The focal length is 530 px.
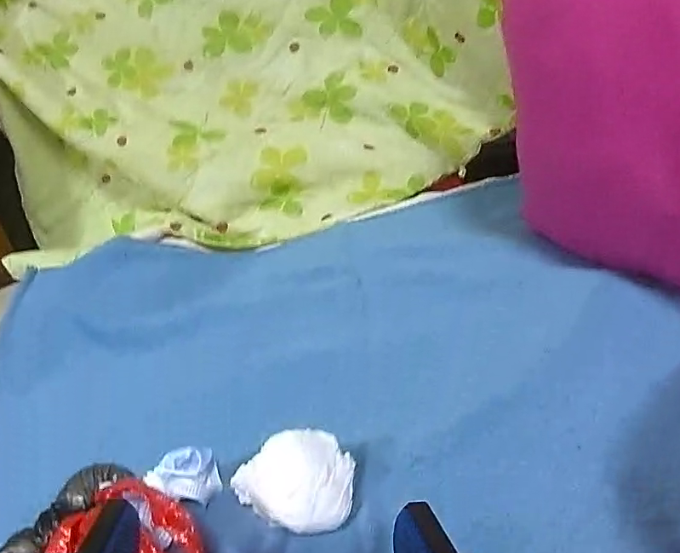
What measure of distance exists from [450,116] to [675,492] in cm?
71.3

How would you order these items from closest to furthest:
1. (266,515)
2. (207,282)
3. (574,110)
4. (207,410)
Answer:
1. (266,515)
2. (574,110)
3. (207,410)
4. (207,282)

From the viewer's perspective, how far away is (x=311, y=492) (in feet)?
0.827

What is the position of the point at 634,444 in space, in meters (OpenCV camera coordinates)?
(0.173, 0.086, 0.256)

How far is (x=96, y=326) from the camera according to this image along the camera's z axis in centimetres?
59.2

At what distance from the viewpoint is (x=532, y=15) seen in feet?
1.231

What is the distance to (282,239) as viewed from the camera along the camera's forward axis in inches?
30.53

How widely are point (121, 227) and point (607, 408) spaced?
90.8 cm

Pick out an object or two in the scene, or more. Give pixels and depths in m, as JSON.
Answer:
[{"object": "green clover-print quilt", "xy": [235, 6], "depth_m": 0.881}, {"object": "white wad", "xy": [295, 480], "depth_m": 0.254}, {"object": "red bag", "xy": [167, 540], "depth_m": 0.234}]

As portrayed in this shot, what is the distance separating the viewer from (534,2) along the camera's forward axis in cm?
36.9

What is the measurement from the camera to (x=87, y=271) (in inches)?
25.85

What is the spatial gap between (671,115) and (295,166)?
629 millimetres

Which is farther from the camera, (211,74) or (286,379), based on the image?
(211,74)

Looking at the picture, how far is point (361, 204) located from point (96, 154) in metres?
0.473

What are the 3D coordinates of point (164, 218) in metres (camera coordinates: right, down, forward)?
(-0.273, -0.097, 0.795)

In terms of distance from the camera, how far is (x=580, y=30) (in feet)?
1.086

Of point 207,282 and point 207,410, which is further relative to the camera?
point 207,282

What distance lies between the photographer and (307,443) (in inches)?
10.52
